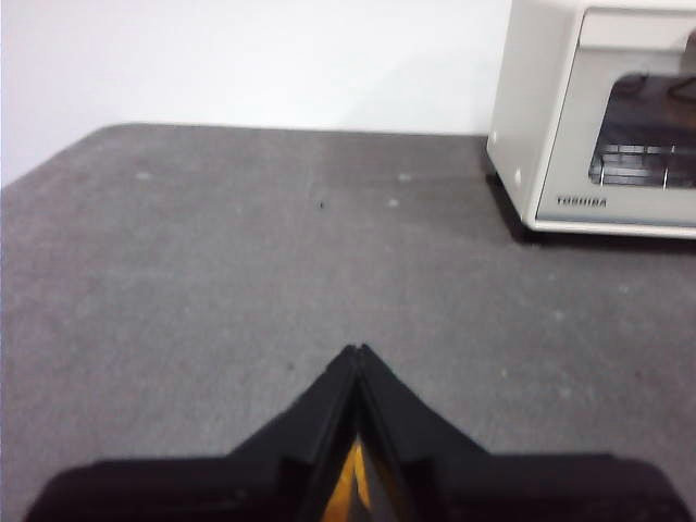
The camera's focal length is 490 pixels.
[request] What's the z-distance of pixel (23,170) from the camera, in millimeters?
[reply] about 785mm
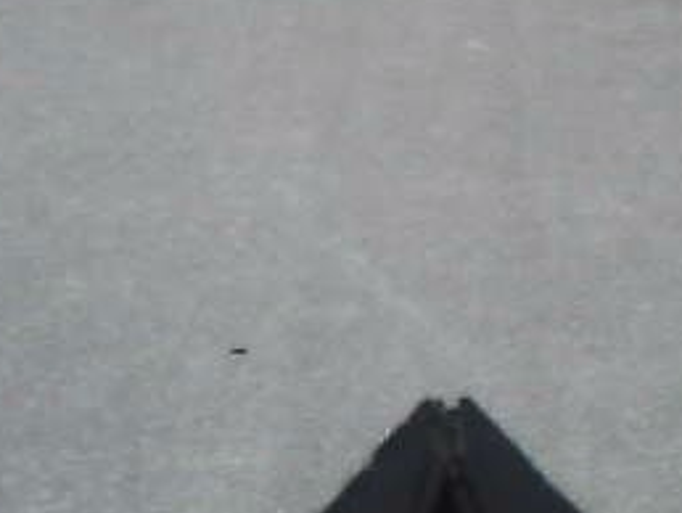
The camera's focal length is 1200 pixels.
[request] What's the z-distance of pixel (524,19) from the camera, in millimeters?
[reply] about 436mm
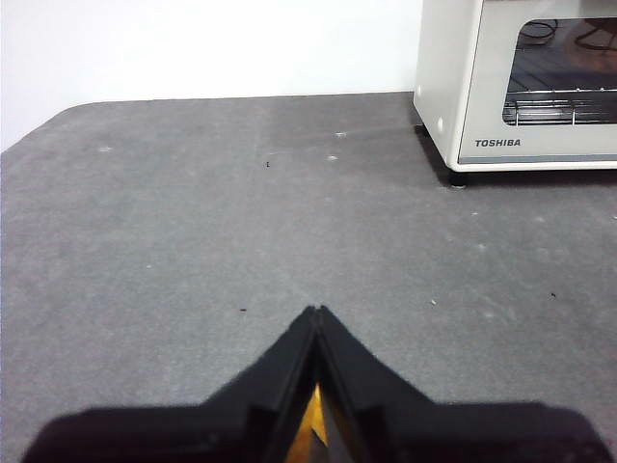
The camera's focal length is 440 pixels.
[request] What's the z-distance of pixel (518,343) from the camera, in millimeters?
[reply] about 276mm
